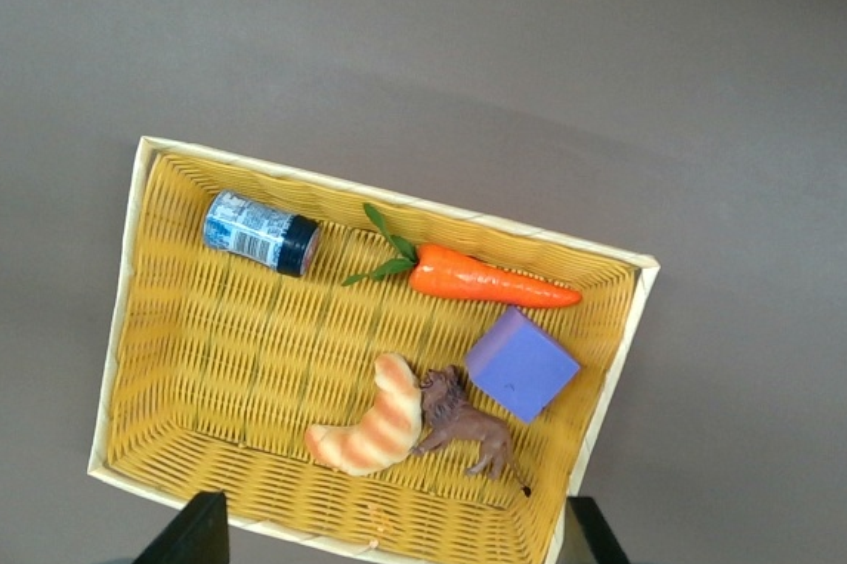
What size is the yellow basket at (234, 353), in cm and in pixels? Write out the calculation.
Actual size ≈ 37.8 cm
Opposite edges: (116, 312), (597, 430)
Size in the image = √((597 - 116)² + (430 - 312)²) = 495 px
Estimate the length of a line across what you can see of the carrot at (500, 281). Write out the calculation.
Actual size ≈ 15.2 cm
Opposite edges: (399, 255), (579, 301)
Size in the image = √((579 - 399)² + (301 - 255)²) = 186 px
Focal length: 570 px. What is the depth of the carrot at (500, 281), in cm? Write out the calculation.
Distance = focal length · actual size / size in the image = 570 · 15.2 / 186 = 46.6 cm
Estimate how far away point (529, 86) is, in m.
0.460
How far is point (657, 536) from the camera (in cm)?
52.4
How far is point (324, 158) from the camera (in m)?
0.472
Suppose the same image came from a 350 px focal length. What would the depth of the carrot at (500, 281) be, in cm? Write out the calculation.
Distance = focal length · actual size / size in the image = 350 · 15.2 / 186 = 28.6 cm
